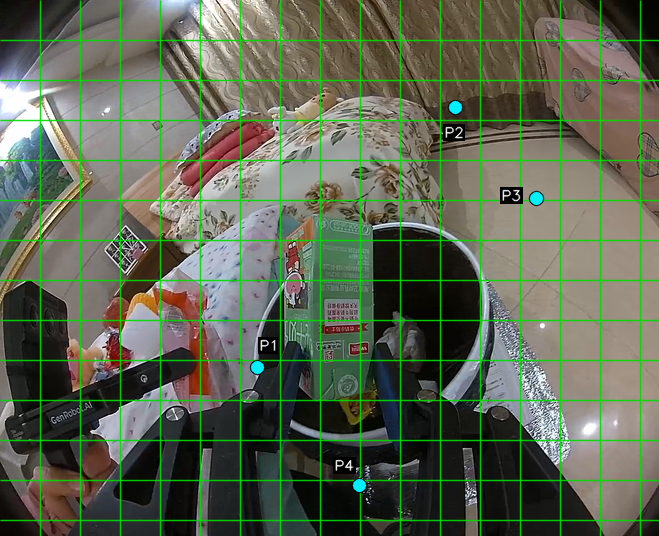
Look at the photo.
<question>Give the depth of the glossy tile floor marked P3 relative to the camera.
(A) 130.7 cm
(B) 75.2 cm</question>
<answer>B</answer>
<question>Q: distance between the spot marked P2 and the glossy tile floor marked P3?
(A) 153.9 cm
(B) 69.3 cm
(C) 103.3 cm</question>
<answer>C</answer>
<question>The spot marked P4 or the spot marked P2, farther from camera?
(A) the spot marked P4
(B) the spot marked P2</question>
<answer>B</answer>
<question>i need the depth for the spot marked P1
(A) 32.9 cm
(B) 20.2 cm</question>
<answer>B</answer>
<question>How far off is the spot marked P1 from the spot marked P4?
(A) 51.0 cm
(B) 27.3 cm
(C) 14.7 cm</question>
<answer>B</answer>
